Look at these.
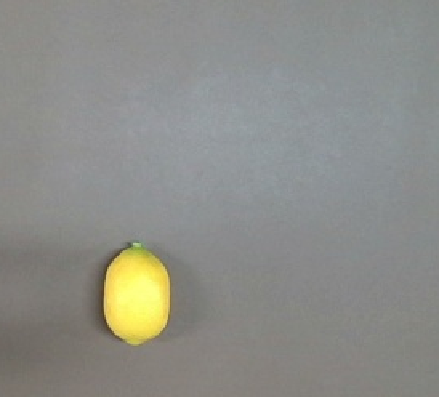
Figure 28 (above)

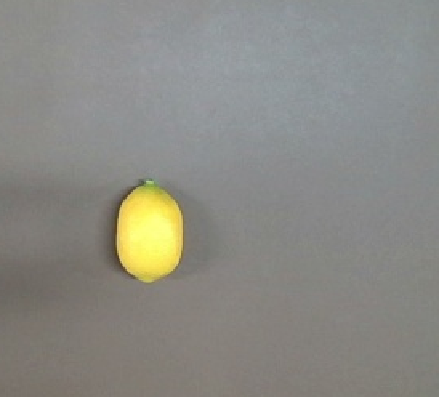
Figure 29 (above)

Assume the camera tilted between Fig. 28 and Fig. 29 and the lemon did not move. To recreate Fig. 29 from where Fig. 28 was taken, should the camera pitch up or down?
Down.
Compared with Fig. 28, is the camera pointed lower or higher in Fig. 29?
Lower.
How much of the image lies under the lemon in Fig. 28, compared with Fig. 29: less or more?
Less.
